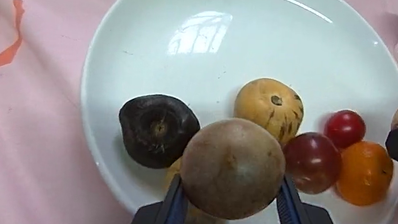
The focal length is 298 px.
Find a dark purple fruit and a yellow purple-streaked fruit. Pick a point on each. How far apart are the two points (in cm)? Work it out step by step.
Dark purple fruit: pixel (158, 130), depth ≈ 16.8 cm
Yellow purple-streaked fruit: pixel (270, 108), depth ≈ 18.3 cm
Offset across the image ≈ 6.8 cm
Depth offset = 18.3 - 16.8 = 1.5 cm
Straight-line distance = √(offset across the image² + depth offset²) = √(6.8² + 1.5²) = 7.0 cm
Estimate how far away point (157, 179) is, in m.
0.172
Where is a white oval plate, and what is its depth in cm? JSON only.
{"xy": [232, 1], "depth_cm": 25.1}
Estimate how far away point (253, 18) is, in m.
0.255
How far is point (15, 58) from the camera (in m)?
0.189
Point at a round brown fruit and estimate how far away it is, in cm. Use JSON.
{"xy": [232, 169], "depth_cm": 10.4}
